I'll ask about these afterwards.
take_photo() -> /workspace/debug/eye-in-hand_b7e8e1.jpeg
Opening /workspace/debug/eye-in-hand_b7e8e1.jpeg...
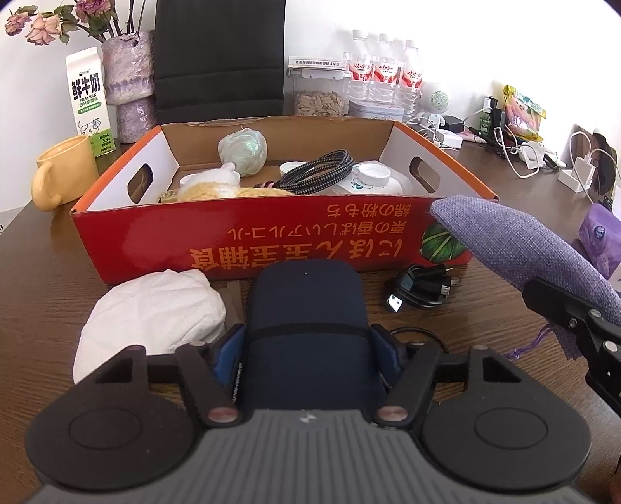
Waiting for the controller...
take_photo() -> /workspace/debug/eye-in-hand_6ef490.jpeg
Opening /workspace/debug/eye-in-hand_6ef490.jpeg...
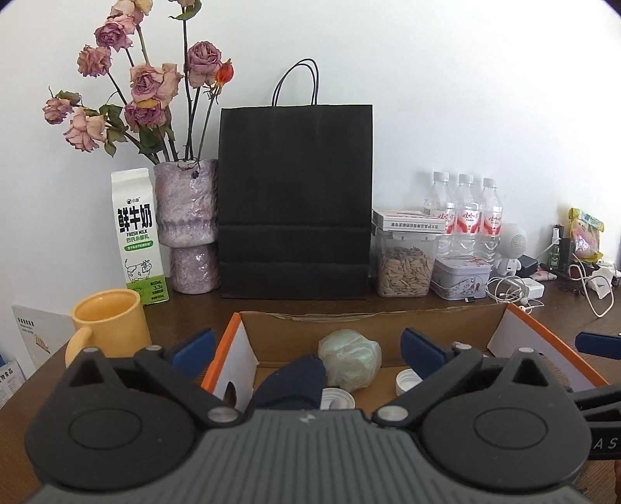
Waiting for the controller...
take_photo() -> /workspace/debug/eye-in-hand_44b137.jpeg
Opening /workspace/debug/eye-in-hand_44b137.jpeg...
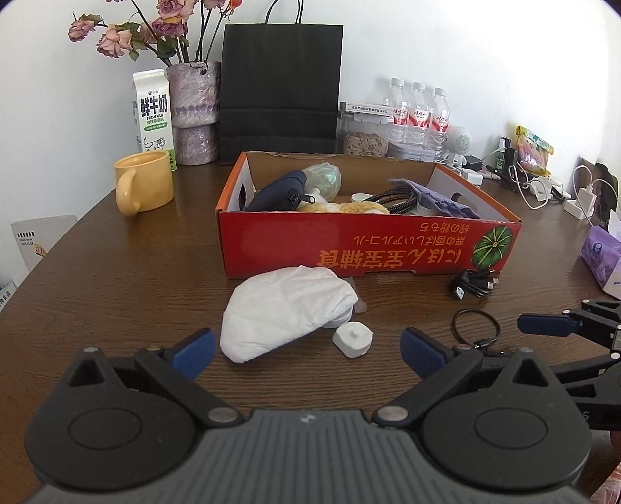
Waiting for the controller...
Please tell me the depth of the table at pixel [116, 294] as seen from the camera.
Approximately 24.1 centimeters.
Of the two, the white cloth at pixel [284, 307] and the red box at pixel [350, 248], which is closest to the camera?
The white cloth.
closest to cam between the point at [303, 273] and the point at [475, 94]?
The point at [303, 273].
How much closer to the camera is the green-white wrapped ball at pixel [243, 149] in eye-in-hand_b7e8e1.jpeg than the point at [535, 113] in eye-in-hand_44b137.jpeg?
35.4 centimeters.
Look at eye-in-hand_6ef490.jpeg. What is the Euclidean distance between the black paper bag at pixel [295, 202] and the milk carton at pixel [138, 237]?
Approximately 26.9 centimeters.
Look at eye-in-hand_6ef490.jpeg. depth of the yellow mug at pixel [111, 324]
Approximately 25.3 centimeters.
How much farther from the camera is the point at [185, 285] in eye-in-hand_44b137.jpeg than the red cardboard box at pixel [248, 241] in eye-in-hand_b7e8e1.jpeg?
7.2 centimeters.
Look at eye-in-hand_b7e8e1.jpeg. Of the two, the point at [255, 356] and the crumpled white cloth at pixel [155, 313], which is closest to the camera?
The point at [255, 356].
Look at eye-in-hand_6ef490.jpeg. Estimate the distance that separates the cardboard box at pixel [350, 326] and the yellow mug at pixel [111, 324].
Approximately 25.9 centimeters.
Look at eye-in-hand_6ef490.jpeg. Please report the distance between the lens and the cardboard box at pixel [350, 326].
Approximately 30.0 centimeters.
